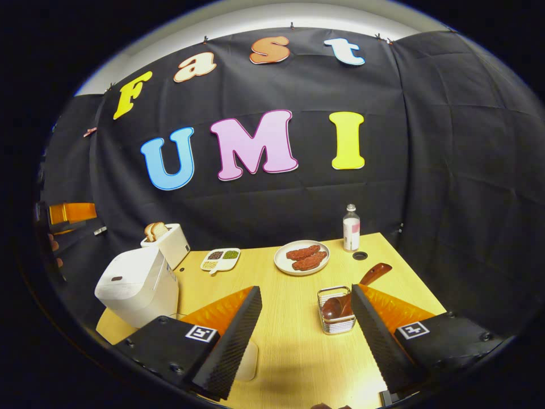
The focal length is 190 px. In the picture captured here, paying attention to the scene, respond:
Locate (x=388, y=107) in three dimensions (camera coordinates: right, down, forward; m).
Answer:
(0.600, -0.623, 0.715)

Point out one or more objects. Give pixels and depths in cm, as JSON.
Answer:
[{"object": "wooden spoon", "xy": [376, 274], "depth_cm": 27.3}, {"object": "chopstick holder", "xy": [335, 318], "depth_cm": 28.9}]

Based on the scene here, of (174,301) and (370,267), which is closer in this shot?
(174,301)

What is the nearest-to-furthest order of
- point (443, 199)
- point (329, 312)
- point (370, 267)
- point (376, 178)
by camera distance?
point (329, 312) → point (370, 267) → point (443, 199) → point (376, 178)

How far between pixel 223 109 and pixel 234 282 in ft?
2.70

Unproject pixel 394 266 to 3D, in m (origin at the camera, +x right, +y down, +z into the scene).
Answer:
(0.400, 0.239, 0.473)

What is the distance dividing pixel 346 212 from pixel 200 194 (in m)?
0.73

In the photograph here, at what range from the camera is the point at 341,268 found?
1.788 feet

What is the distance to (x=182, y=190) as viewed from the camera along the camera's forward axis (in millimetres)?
826

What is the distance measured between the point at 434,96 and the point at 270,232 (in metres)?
1.19

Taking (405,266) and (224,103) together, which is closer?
(405,266)

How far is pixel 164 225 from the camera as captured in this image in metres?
0.74

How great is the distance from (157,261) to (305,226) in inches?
27.00

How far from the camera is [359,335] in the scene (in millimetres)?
273

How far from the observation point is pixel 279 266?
1.925ft

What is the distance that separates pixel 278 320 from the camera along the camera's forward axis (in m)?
0.38

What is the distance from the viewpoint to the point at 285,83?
69.6 cm

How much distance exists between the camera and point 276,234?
35.25 inches
